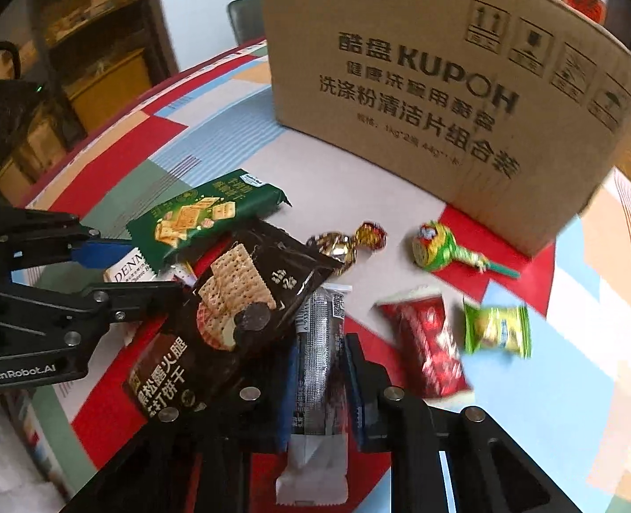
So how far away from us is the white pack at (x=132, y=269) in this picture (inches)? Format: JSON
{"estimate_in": 4.8}
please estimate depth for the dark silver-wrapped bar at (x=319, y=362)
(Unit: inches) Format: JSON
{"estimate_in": 4.2}
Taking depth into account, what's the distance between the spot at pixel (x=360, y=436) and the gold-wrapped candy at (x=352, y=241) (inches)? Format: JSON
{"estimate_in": 3.6}
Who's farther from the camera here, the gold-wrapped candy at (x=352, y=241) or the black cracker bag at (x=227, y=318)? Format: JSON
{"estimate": "gold-wrapped candy"}
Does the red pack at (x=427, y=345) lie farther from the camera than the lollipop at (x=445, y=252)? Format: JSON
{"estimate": false}
